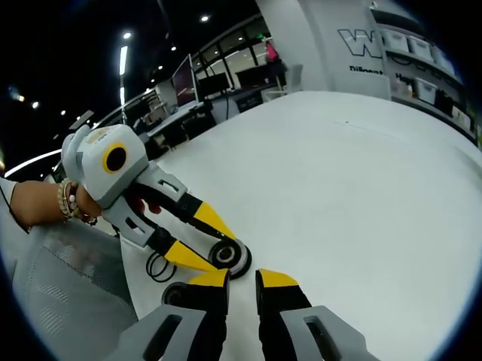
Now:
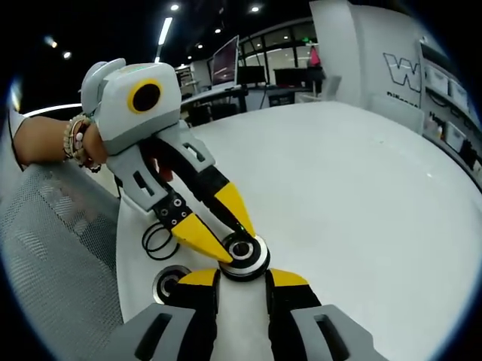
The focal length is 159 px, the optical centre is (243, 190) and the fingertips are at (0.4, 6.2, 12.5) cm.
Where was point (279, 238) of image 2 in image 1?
[258, 236]
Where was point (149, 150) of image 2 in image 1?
[133, 196]
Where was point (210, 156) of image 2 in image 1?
[182, 185]
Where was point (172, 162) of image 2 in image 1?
[155, 198]
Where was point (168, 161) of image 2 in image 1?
[152, 198]
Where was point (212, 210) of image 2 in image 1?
[197, 227]
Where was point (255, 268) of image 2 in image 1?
[237, 267]
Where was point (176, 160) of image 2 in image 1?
[157, 199]
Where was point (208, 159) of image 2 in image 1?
[182, 188]
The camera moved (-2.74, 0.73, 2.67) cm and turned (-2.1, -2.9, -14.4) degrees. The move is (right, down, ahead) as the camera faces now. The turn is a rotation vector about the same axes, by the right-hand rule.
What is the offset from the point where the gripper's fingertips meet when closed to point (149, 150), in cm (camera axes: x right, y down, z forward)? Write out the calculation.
Same point in image 1: (133, 196)
Lens distortion: too large to triangulate
Depth ≈ 13.4 cm
Right of the camera ≈ -9.2 cm
Down from the camera ≈ -4.0 cm
Offset = (right, down, depth) - fingertips = (-9.2, -4.0, 13.4) - (0.4, 6.2, 12.5) = (-9.6, -10.2, 0.9) cm
Between the fingers? no
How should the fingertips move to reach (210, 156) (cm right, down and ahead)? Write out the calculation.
Same point in image 1: (182, 185)
Lens distortion: too large to triangulate
Depth ≈ 13.3 cm
Right of the camera = (x - centre x) × depth / focal length = (210 - 243) × 13.3 / 159 = -2.8 cm
Down from the camera = (y - centre y) × depth / focal length = (156 - 190) × 13.3 / 159 = -2.8 cm
Offset = (right, down, depth) - fingertips = (-2.8, -2.8, 13.3) - (0.4, 6.2, 12.5) = (-3.2, -9.0, 0.8) cm
Between the fingers? no
